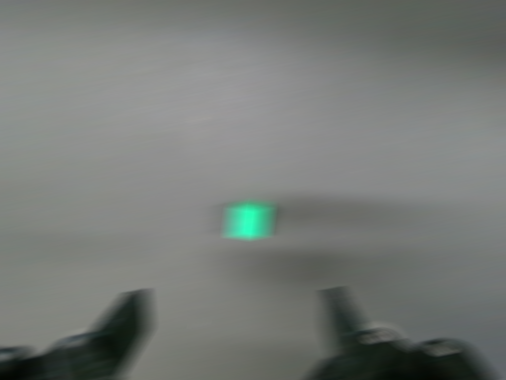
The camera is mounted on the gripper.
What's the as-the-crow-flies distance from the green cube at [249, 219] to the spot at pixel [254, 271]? Approximately 3.3 inches
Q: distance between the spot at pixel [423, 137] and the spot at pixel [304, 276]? Approximately 8.7 inches
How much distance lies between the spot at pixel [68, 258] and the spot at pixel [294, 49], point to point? Approximately 15.1 inches
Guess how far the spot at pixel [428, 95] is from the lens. Approximately 13.7 inches
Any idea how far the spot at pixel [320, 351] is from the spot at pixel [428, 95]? Approximately 13.7 inches
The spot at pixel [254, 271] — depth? Approximately 15.4 inches
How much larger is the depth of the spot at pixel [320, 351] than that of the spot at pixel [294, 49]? Approximately 2.4 inches
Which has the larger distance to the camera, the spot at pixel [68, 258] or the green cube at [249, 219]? The spot at pixel [68, 258]
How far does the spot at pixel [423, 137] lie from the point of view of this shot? Approximately 14.0 inches
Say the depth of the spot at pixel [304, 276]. Approximately 15.3 inches
